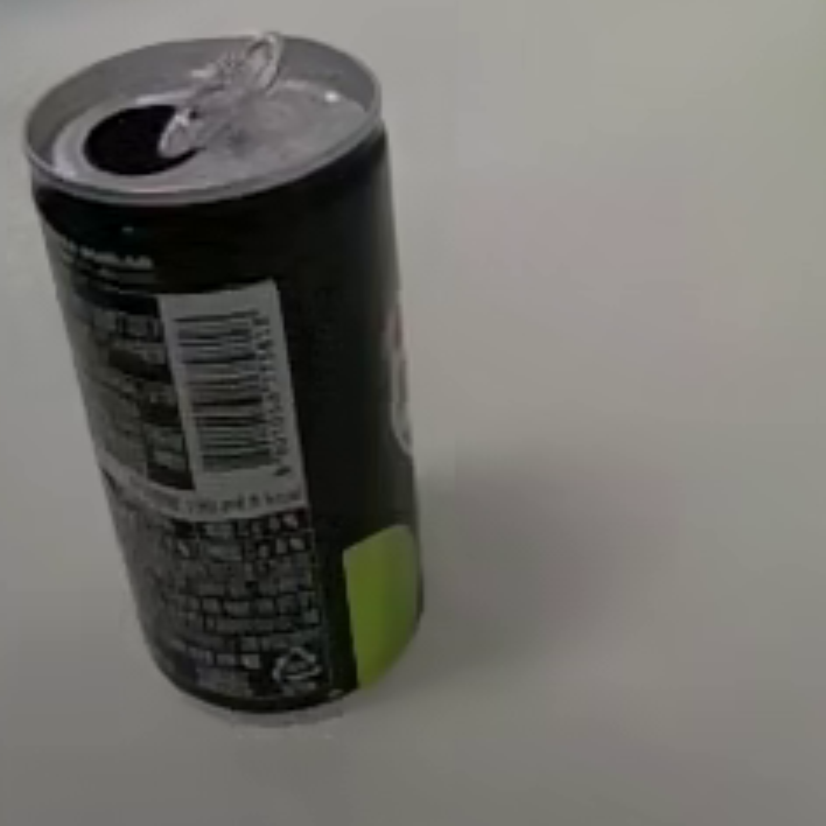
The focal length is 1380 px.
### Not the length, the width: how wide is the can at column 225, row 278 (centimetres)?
5 cm

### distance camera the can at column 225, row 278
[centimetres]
19 cm

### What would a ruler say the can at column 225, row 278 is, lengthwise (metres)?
0.11 m

